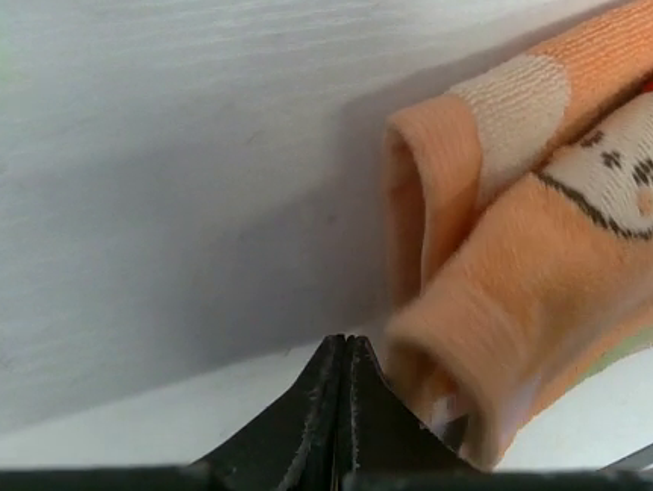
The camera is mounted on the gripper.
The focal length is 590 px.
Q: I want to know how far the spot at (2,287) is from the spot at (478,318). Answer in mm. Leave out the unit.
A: 89
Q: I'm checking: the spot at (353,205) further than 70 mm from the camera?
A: Yes
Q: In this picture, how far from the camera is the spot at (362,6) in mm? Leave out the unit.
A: 111
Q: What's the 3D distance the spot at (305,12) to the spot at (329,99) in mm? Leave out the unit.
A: 18
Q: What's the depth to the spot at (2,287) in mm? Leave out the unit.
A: 117
